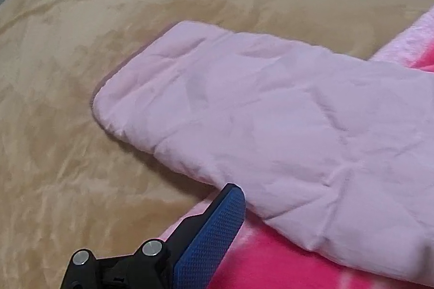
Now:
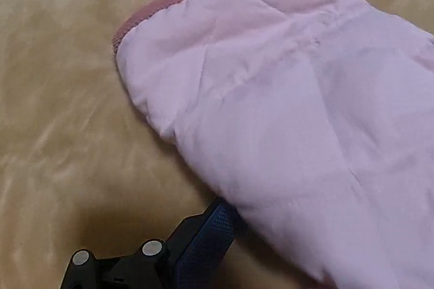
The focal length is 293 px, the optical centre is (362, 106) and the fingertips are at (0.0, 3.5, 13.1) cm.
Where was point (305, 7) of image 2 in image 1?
[186, 50]
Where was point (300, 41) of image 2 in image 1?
[181, 70]
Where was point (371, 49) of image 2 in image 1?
[210, 61]
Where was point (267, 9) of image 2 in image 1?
[163, 59]
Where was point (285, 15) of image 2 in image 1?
[174, 59]
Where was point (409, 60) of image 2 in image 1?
[237, 55]
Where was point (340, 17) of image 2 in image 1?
[205, 48]
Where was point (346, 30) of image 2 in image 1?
[206, 54]
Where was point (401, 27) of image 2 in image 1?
[236, 41]
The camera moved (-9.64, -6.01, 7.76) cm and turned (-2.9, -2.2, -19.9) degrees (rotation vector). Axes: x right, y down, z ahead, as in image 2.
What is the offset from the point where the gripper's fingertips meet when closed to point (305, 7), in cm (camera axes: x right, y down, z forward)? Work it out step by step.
Same point in image 1: (186, 50)
Lens distortion: too large to triangulate
Depth ~ 15.5 cm
Right of the camera ~ -3.2 cm
Down from the camera ~ -5.5 cm
Offset = (right, down, depth) - fingertips = (-3.2, -5.5, 15.5) - (0.0, 3.5, 13.1) = (-3.2, -9.0, 2.4) cm
Between the fingers? no
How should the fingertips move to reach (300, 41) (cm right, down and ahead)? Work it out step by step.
Same point in image 1: (181, 70)
Lens distortion: too large to triangulate
Depth ~ 14.2 cm
Right of the camera ~ -3.1 cm
Down from the camera ~ -3.3 cm
Offset = (right, down, depth) - fingertips = (-3.1, -3.3, 14.2) - (0.0, 3.5, 13.1) = (-3.1, -6.8, 1.1) cm
Between the fingers? no
